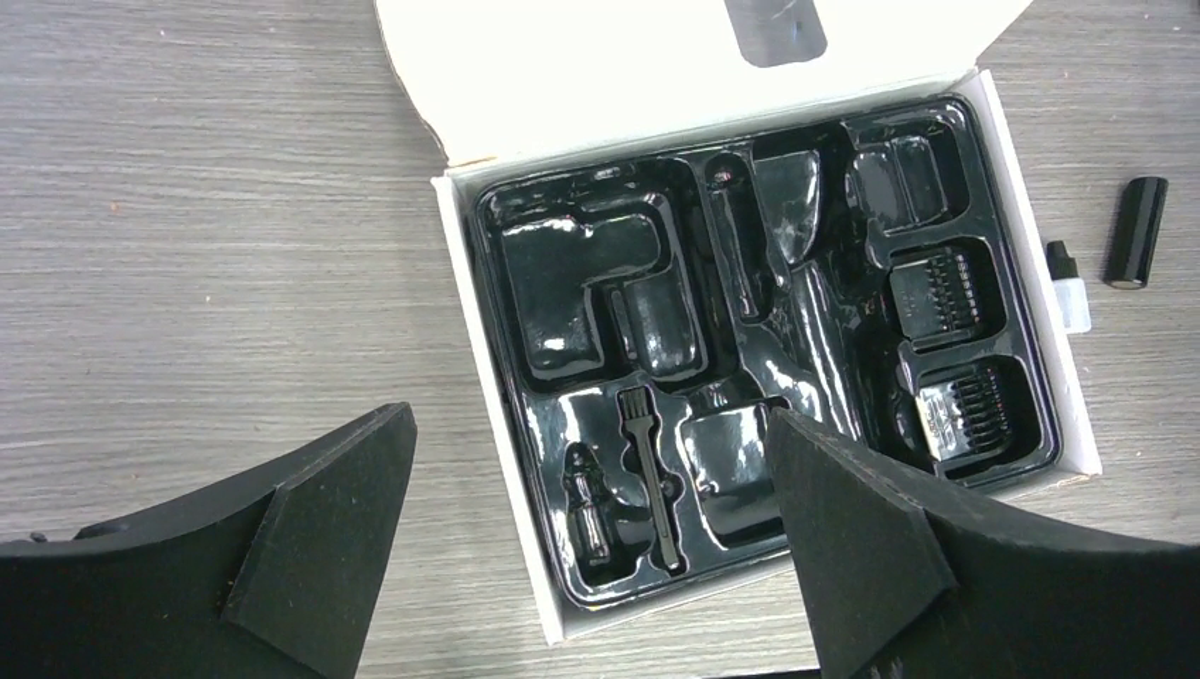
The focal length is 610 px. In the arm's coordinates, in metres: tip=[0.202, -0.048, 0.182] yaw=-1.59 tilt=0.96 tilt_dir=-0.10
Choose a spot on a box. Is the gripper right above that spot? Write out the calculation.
Box: pixel (552, 85)
Going straight down, the gripper lands at: (559, 406)
Gap right in the picture ≈ -0.005 m
Gap up in the picture ≈ 0.140 m
Picture right, in the arm's axes = (cos(yaw), sin(yaw)) = (cos(-1.59), sin(-1.59)) = (-0.019, -1.000)
Picture up, in the arm's axes = (-sin(yaw), cos(yaw)) = (1.000, -0.019)
Move = gap right × picture right + gap up × picture up = -0.005 × (-0.019, -1.000) + 0.140 × (1.000, -0.019) = (0.140, 0.002) m
Goal = tip + move = (0.202, -0.048) + (0.140, 0.002) = (0.342, -0.046) m
Distance to move = √(0.140² + 0.002²) = 0.140 m
Lined up (within 0.02 m)? 0.140 ≥ 0.02, so no
